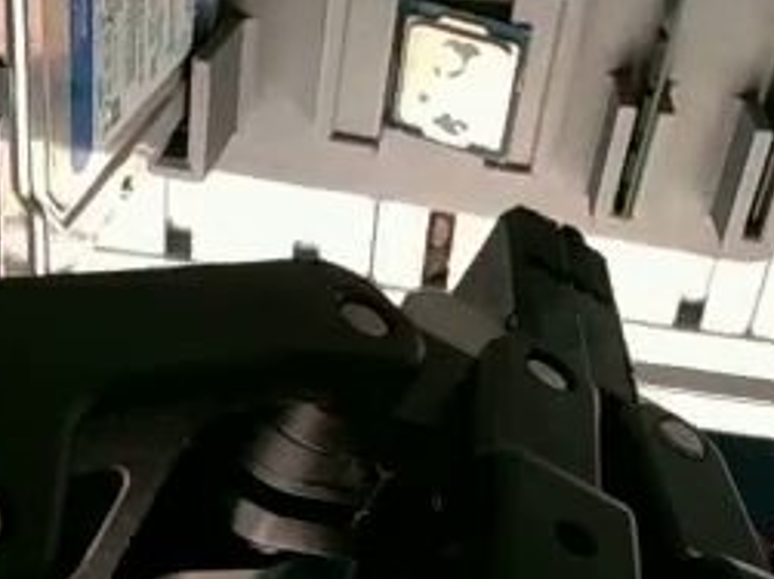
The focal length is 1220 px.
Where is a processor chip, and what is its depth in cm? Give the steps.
Location: (461, 63)
Opposite edges: (441, 141), (469, 15)
Span in pixels = √((469 - 441)² + (141 - 15)²) = 129 px
Actual span ≈ 3.5 cm
Distance = focal length · actual span / span in pixels = 1220 · 3.5 / 129 = 33.1 cm
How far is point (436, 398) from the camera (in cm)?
11.7
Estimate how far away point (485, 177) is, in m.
0.35
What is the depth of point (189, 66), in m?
0.30
